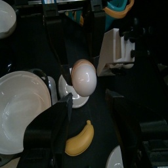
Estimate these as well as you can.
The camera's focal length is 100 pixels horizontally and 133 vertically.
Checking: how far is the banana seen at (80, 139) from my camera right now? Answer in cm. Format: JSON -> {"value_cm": 25.8}
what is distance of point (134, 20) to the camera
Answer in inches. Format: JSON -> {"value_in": 7.9}
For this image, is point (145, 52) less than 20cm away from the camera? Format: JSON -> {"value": false}
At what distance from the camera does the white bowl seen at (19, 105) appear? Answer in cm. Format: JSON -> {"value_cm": 23.9}
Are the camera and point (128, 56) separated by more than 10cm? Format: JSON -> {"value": true}
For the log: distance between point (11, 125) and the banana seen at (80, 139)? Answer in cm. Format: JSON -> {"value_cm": 15.7}
